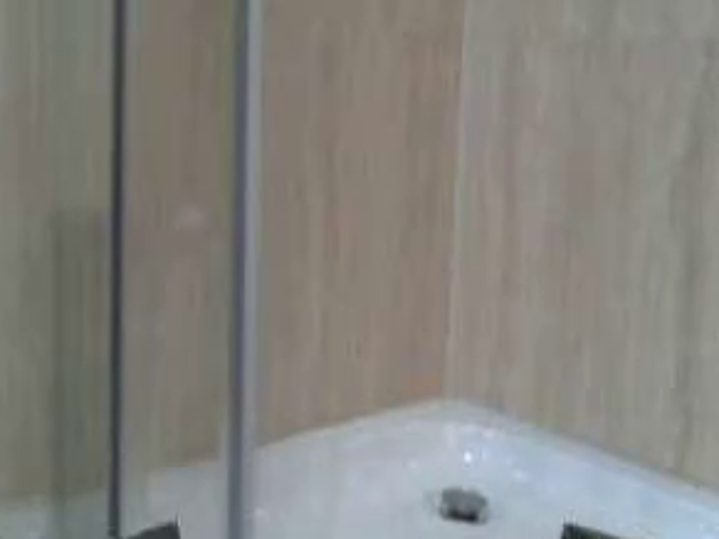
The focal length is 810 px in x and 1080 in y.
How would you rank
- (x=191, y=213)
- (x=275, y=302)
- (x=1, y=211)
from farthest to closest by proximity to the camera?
1. (x=275, y=302)
2. (x=1, y=211)
3. (x=191, y=213)

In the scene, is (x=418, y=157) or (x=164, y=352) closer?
(x=164, y=352)

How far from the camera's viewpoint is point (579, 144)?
117.8cm

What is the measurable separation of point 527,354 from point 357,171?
1.099 feet

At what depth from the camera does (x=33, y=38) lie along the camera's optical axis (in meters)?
0.61

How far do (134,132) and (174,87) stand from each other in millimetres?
38

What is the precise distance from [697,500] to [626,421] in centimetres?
12.2

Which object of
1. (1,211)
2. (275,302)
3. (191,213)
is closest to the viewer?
(191,213)

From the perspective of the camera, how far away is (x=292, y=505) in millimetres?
1007

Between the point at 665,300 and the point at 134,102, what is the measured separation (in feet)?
2.67

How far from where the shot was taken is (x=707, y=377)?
41.65 inches

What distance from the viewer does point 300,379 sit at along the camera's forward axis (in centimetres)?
112.9

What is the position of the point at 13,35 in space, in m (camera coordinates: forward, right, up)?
(0.642, -0.281, 0.142)

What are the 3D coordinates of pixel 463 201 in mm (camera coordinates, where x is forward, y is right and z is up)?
(1300, 165, 82)

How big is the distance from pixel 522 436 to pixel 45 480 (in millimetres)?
771

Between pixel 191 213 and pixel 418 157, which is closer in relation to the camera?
pixel 191 213

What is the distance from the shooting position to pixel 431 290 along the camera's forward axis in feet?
4.23

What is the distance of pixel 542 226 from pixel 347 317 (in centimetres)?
31.1

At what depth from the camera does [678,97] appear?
108.9cm

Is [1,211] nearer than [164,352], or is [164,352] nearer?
[164,352]

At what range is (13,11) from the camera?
2.100 feet

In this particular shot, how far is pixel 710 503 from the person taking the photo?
104.2 cm

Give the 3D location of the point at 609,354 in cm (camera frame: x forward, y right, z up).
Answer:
(114.5, 35.1, -9.0)
